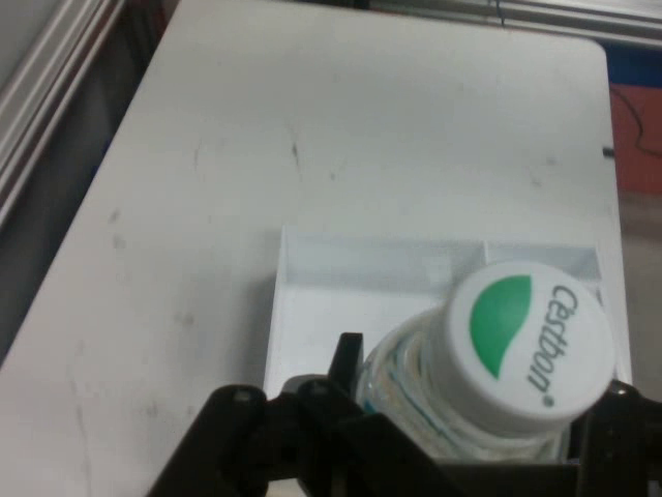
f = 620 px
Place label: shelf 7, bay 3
Input: How far does the point at 367,318 lie from the point of view of this shot? Give it in millimetres. Digits only.
Output: 620
Input: What's the camera's distance to the point at 338,295? Give it in millimetres. Digits only.
Output: 633
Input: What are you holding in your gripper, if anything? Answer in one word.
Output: Bottle
Input: Estimate depth: the white box at 341,300. Give it in millimetres. Digits only.
Output: 630
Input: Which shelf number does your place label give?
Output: Shelf 7
Input: Of the point at 230,21 and the point at 93,342, which one is farther from the camera?
Output: point at 230,21
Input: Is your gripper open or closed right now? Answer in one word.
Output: Closed
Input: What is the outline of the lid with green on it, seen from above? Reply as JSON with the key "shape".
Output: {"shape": "round"}
